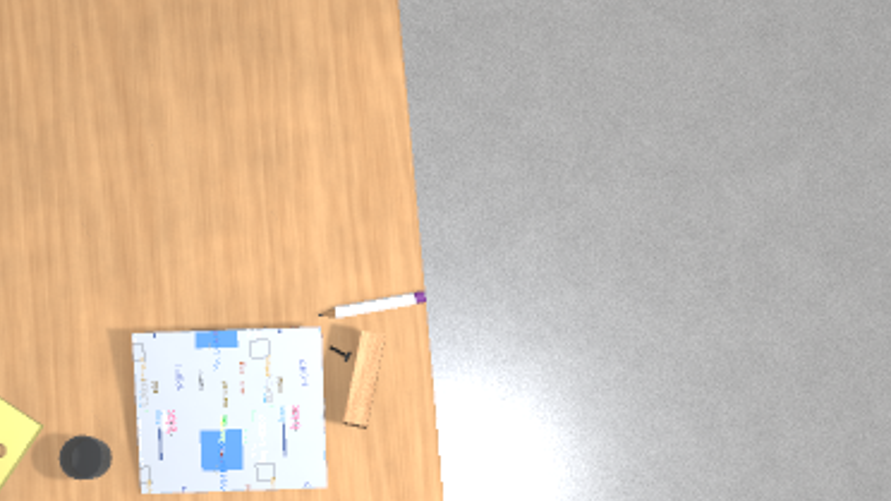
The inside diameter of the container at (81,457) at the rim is 1.4 inches.
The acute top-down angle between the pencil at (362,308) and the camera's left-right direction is 11°.
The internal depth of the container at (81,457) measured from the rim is 1.2 inches.
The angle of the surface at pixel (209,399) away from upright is 77°.
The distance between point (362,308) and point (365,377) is 3.1 inches.
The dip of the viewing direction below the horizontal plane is 77°.
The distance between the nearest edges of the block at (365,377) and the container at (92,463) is 8.0 inches.
